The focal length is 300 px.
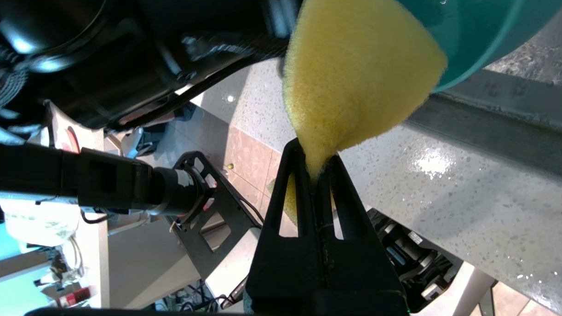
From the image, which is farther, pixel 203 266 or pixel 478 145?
pixel 203 266

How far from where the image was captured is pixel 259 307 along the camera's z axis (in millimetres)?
67

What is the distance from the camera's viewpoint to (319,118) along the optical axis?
0.100m

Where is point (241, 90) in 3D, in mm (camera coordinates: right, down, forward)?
(-62, -104, 464)

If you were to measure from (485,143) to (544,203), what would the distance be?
7.0 cm

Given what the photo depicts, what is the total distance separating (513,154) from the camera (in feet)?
0.857

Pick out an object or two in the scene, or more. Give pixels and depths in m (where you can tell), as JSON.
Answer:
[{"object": "sponge", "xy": [353, 72], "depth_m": 0.102}, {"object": "bowl", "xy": [473, 27]}]

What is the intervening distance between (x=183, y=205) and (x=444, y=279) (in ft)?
2.964

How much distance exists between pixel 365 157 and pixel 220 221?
1.081 ft

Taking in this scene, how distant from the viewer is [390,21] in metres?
0.104

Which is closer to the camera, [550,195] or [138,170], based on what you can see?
[550,195]

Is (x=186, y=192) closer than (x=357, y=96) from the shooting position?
No

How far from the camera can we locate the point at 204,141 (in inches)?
84.59

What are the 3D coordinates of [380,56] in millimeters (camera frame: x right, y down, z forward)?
(35, -35, 104)

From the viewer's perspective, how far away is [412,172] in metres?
0.304

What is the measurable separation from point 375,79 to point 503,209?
231 millimetres

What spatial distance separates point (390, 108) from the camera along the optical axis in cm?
11.0

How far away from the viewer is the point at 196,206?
57.9cm
